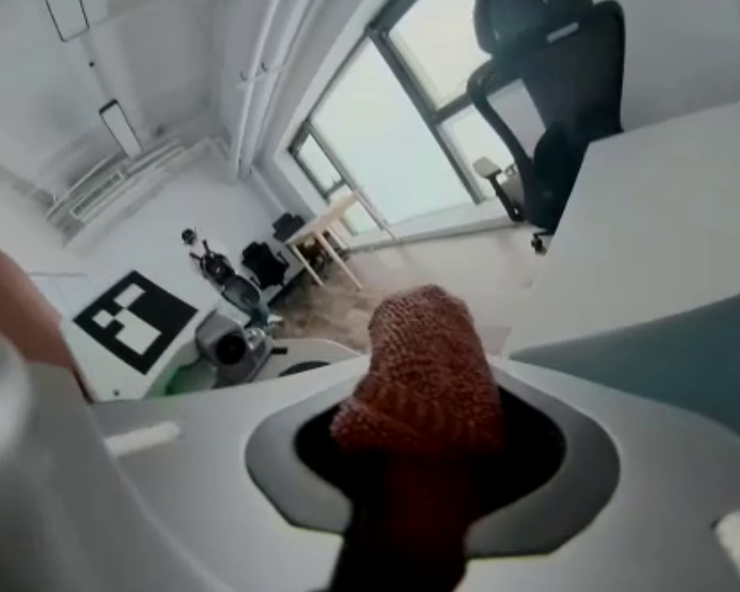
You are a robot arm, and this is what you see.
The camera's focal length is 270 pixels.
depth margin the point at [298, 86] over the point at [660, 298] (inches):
81.5
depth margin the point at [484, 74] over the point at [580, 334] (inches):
11.8
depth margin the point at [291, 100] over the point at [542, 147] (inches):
71.8
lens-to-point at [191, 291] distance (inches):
149.9
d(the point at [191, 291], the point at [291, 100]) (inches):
115.9
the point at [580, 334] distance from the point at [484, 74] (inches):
24.9
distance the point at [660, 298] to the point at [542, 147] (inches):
29.9
